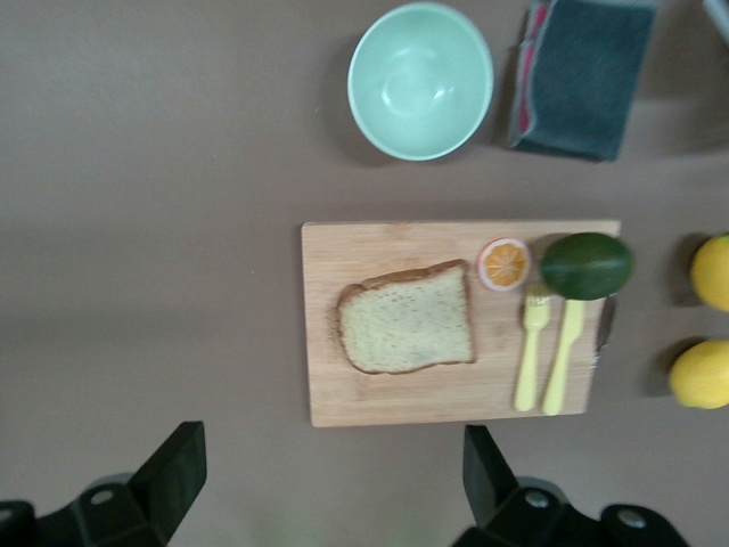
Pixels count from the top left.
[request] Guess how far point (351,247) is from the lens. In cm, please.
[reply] 44.4 centimetres.
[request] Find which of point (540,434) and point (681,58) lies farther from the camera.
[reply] Point (540,434).
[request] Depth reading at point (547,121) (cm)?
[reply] 39.8 centimetres.
